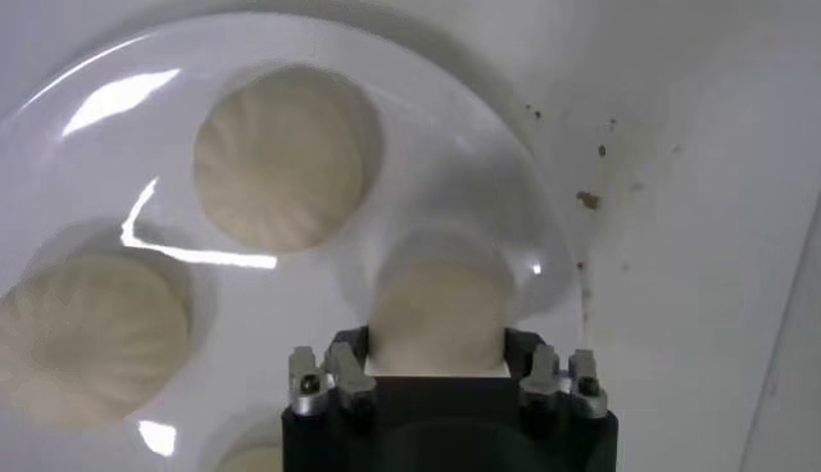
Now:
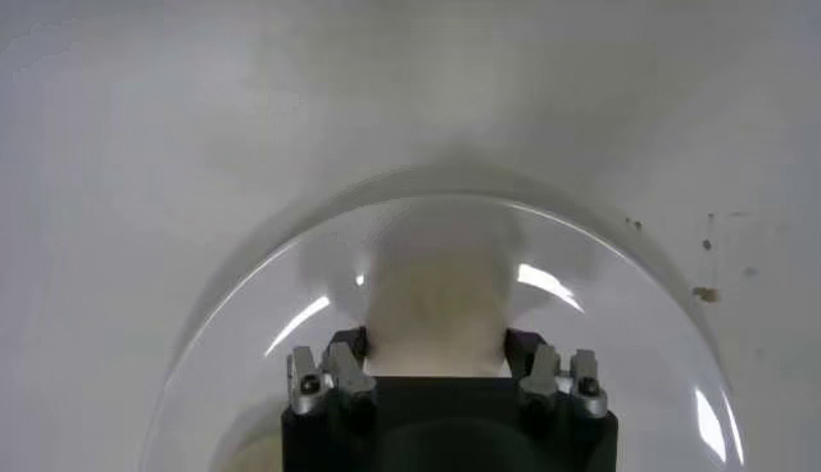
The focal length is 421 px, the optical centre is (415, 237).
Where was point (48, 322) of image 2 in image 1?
out of view
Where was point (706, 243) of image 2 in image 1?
[601, 149]
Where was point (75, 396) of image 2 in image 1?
out of view
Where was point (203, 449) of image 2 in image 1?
[10, 268]
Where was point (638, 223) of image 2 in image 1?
[538, 113]
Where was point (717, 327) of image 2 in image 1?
[593, 239]
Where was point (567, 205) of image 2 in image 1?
[468, 80]
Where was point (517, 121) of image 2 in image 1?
out of view
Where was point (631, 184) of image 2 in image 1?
[541, 71]
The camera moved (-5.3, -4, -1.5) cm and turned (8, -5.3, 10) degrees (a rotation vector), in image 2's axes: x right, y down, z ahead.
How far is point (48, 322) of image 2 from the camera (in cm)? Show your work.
Match in image 1: out of view, so can't triangulate
Estimated depth: about 24.2 cm
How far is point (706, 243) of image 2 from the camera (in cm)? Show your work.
Match in image 1: (601, 149)
Lens distortion: small
With the camera's turn undone = (601, 149) rotated by (-8, 5.3, -10) degrees = (630, 171)
Shift in x = 630 - 706 = -76 px
Pixels from centre = 630 - 415 = 215 px
Depth = (focal length * move right - pixels from centre * move ahead) / shift = (421 * (-5.3) - 215 * (-1.5)) / (-76) = (-2231.3 - (-322.5)) / (-76) = -1908.8 / (-76) = 25.1 cm
